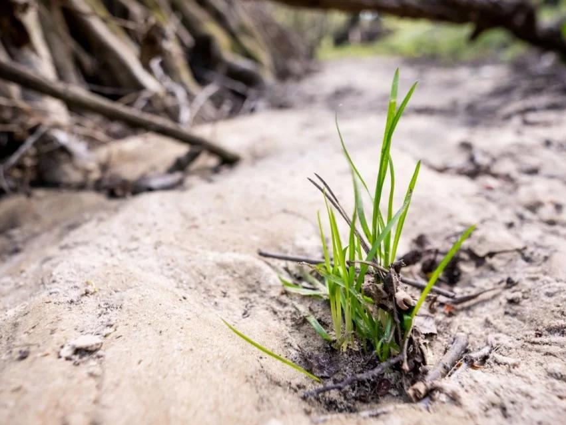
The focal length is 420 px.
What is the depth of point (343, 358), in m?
0.224
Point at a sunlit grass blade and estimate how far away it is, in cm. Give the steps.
Position in the image: (435, 279)
Edge pixels: (404, 339), (471, 224)
Size in pixels = √((471 - 404)² + (339 - 224)²) = 133 px
Physical size ≈ 6.0 cm
Depth = focal length × physical size / size in pixels = 420 × 6.0 / 133 = 18.9 cm
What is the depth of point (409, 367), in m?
0.207
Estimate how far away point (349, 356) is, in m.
0.225
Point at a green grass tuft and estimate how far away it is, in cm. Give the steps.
Position in the image: (367, 250)
Edge pixels: (355, 346), (395, 72)
Size in pixels = √((395 - 355)² + (346 - 72)²) = 277 px
Physical size ≈ 14.8 cm
Depth = focal length × physical size / size in pixels = 420 × 14.8 / 277 = 22.4 cm
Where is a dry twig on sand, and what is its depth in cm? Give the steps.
Position in the image: (439, 368)
Edge pixels: (412, 400), (467, 336)
Size in pixels = √((467 - 412)² + (400 - 336)²) = 84 px
Physical size ≈ 4.2 cm
Depth = focal length × physical size / size in pixels = 420 × 4.2 / 84 = 21.0 cm
